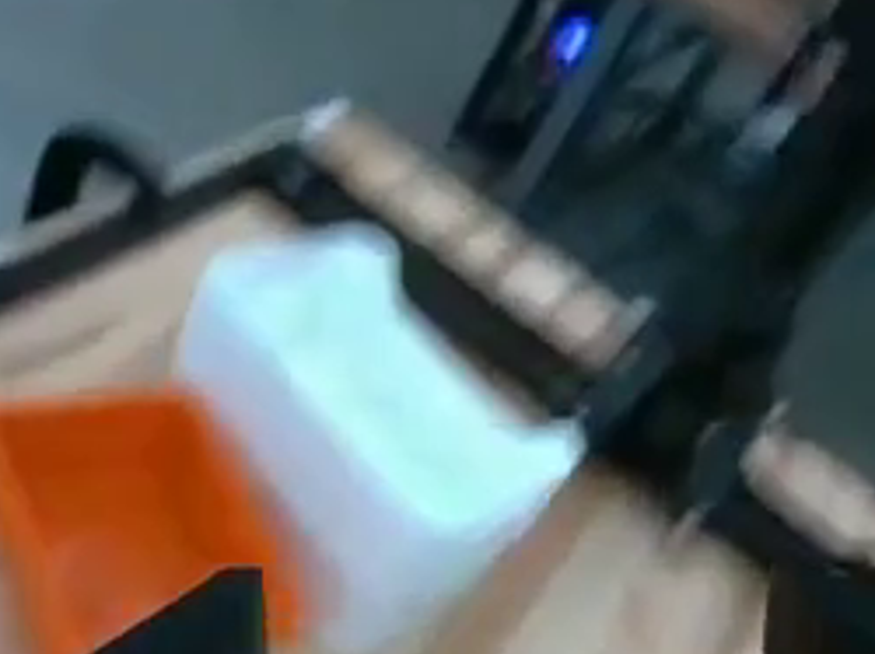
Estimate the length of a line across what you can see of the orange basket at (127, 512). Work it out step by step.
Physical size ≈ 12.2 cm
Edge pixels: (3, 543), (255, 503)
Apparent size = √((255 − 3)² + (543 − 503)²) = 255 px
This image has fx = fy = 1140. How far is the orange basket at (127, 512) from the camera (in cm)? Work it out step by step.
Distance = focal length × physical size ÷ apparent size = 1140 × 12.2 ÷ 255 = 54.5 cm
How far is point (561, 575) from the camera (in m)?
0.75
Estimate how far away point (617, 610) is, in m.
0.75
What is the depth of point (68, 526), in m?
0.58
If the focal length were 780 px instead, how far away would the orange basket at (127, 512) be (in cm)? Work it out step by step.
Distance = focal length × physical size ÷ apparent size = 780 × 12.2 ÷ 255 = 37.3 cm
